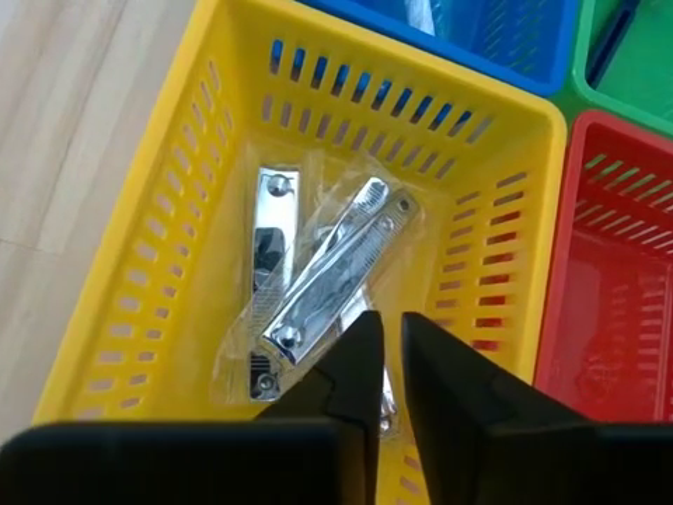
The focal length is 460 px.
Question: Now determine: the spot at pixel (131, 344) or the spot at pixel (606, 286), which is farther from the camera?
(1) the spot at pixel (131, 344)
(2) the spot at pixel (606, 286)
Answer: 2

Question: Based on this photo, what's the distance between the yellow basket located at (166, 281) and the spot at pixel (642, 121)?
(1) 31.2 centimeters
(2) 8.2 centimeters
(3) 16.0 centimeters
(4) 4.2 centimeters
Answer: 3

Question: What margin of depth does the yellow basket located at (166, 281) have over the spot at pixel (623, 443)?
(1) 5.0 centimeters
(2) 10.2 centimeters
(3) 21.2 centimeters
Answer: 2

